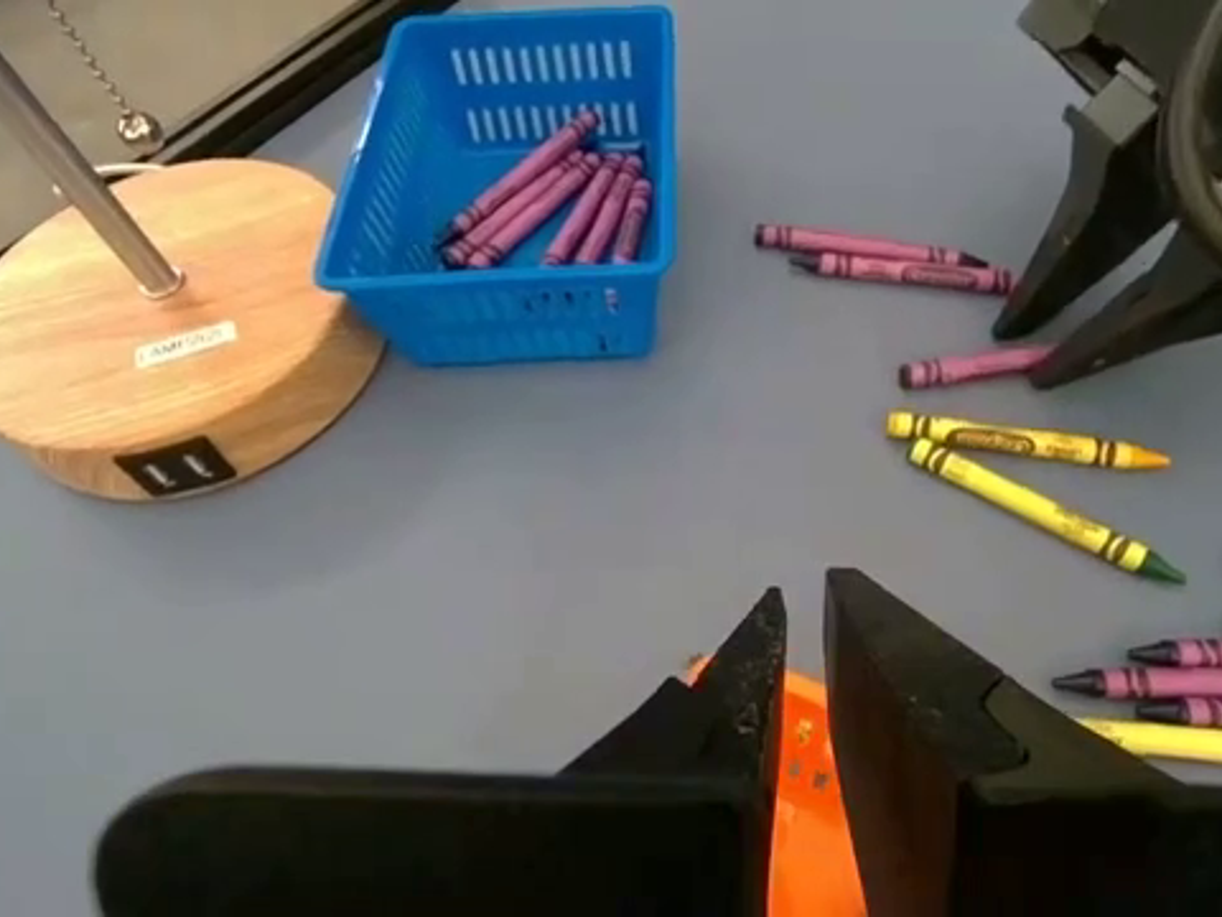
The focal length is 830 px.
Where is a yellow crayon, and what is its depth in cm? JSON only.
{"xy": [1123, 551], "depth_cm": 25.1}
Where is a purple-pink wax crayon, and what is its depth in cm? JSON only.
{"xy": [943, 370], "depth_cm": 28.9}
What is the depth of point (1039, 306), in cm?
29.6
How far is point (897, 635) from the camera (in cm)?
8.4
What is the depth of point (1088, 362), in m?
0.277
